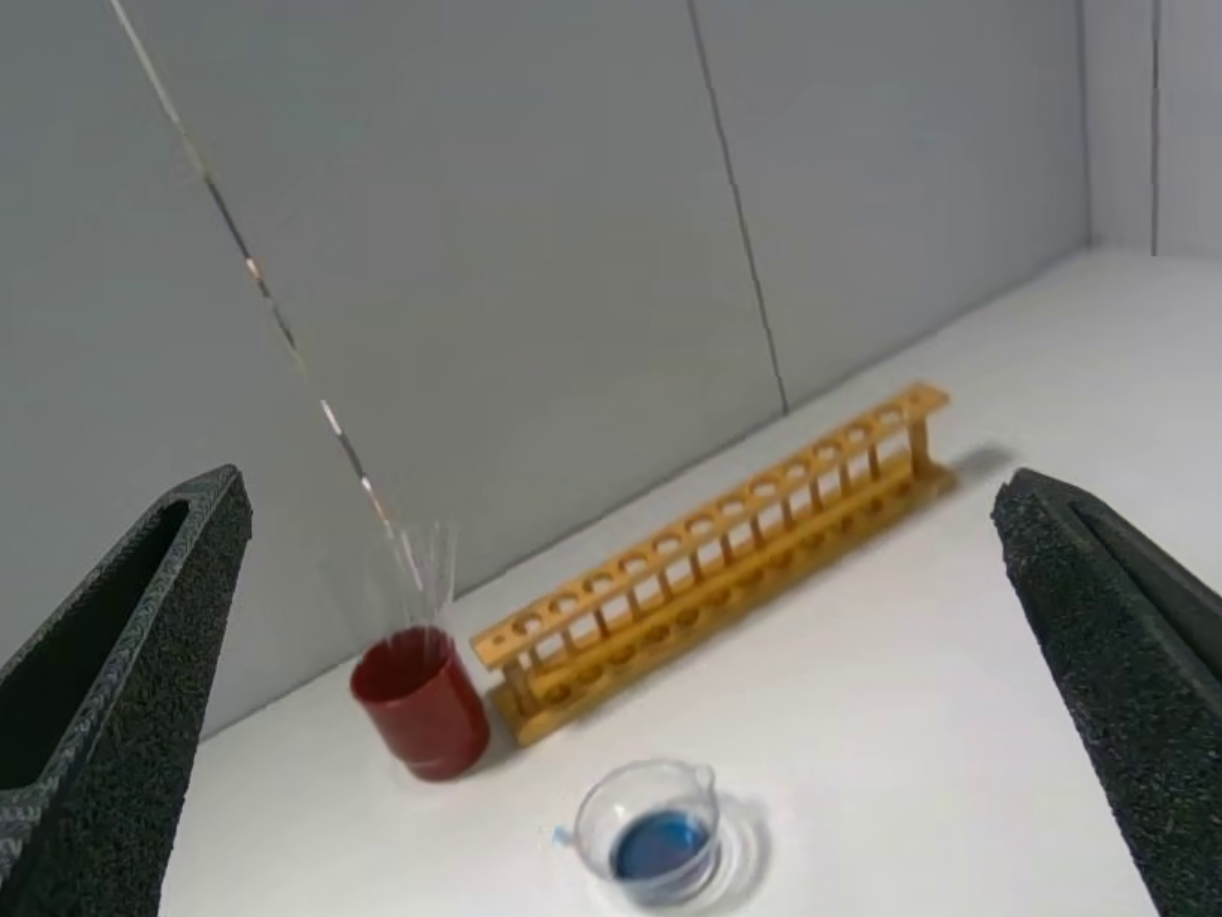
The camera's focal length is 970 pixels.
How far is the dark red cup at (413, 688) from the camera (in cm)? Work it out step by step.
Actual size ~ 11.3 cm
Edge pixels: (388, 637), (457, 775)
Size in pixels = sqrt((457 - 388)**2 + (775 - 637)**2) = 154 px
Depth = focal length * actual size / size in pixels = 970 * 11.3 / 154 = 71.2 cm
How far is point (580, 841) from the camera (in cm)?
59.9
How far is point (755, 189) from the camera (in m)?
0.83
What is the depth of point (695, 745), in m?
0.65
